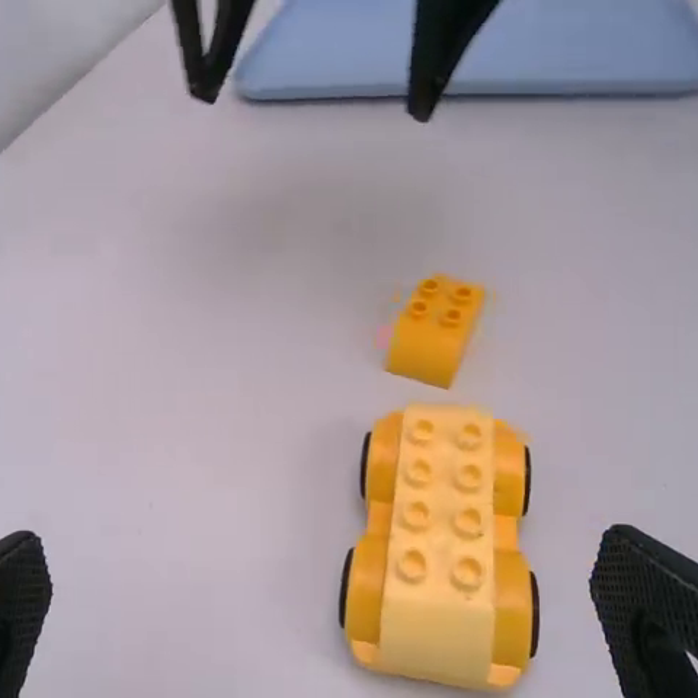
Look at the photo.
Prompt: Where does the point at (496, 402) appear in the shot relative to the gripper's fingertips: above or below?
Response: In the shot, the point at (496, 402) is above the gripper's fingertips.

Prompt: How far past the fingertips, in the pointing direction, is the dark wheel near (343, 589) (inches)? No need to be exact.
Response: Looks like 2 in.

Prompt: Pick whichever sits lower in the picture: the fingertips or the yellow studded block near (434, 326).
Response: In the picture, the fingertips appear lower than the yellow studded block near (434, 326).

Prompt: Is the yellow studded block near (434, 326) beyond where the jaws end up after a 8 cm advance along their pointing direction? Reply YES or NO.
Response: YES

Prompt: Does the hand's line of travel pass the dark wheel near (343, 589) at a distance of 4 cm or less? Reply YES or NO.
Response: NO

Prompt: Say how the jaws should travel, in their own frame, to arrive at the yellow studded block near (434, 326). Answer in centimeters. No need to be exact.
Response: Move 5 cm to the right, 3 cm down and 17 cm forward.

